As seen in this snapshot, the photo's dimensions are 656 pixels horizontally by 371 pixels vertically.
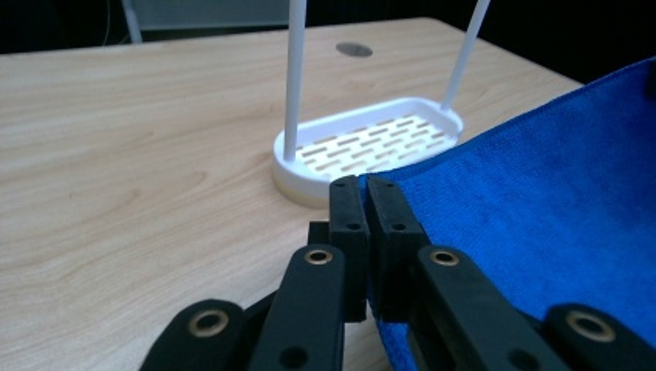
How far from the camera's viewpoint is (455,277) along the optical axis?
6.5 cm

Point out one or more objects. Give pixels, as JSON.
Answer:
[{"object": "blue cloth", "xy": [542, 215]}]

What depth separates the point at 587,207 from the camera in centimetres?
19.4

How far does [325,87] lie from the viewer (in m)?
0.354

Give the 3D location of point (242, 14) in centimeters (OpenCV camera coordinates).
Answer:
(-40.4, -80.3, 156.3)

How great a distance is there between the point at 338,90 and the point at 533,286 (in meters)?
0.257

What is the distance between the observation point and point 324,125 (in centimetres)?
26.0

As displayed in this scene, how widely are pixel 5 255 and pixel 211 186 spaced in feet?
0.354

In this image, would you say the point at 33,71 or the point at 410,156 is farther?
the point at 33,71

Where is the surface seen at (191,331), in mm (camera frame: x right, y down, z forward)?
(-23, 24, 55)

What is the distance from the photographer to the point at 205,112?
0.952 feet

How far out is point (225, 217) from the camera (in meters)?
0.208

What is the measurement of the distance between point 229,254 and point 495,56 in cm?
50.1

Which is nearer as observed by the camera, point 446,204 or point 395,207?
point 395,207

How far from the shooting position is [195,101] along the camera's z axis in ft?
0.986

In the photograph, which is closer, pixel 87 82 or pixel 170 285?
pixel 170 285

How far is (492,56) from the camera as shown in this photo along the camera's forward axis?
50.4 centimetres

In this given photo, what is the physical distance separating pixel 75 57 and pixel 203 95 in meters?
0.141
